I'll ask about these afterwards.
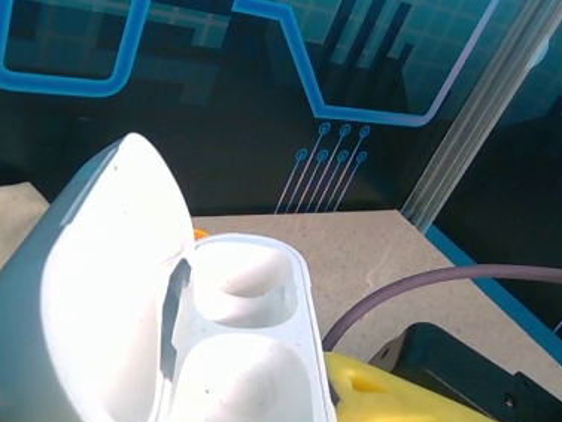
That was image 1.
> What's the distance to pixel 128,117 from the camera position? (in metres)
0.558 metres.
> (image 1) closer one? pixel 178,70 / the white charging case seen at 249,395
The white charging case seen at 249,395.
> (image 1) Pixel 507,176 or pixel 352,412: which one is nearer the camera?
Pixel 352,412.
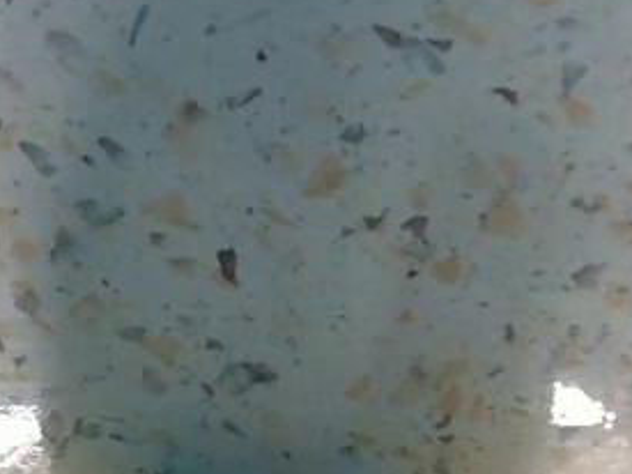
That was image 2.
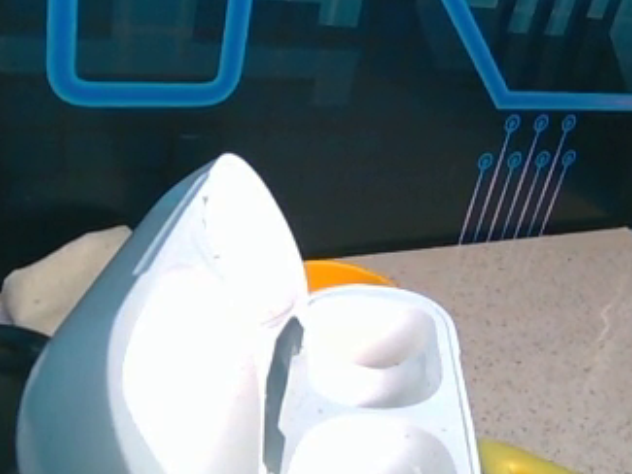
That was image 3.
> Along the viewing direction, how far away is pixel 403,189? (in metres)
0.676 metres.
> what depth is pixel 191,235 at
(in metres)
0.075 metres.
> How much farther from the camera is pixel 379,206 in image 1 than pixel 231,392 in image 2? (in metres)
0.819 metres.
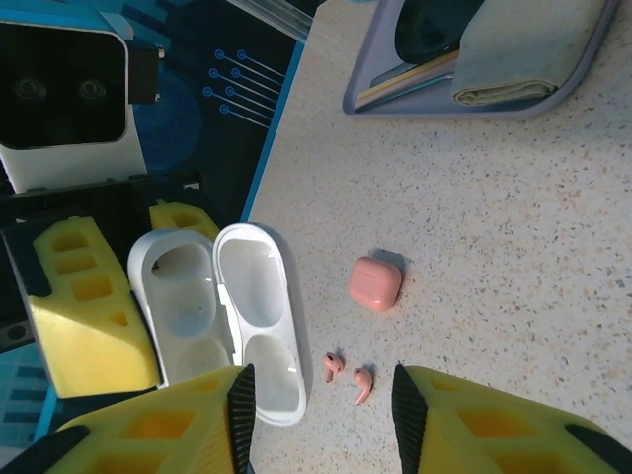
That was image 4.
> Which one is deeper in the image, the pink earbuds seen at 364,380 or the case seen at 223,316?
The pink earbuds.
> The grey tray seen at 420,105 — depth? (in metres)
0.381 metres.
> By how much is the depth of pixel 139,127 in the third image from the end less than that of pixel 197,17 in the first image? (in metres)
0.453 metres.
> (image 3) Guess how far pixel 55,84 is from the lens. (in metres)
0.491 metres.
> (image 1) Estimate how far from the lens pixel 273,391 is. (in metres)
0.069 metres.
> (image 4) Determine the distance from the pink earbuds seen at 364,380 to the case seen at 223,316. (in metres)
0.257 metres.
